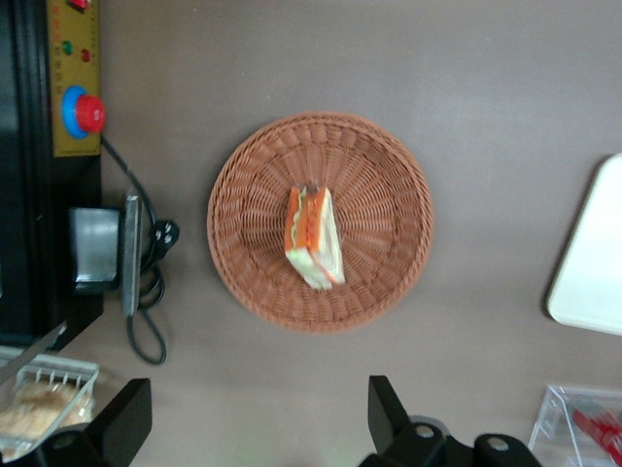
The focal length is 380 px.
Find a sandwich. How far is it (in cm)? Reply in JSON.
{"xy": [314, 236], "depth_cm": 41.5}
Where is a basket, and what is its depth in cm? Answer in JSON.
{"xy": [390, 184], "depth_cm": 51.7}
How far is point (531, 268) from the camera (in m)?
0.572
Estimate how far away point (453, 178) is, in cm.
53.8
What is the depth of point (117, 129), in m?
0.502
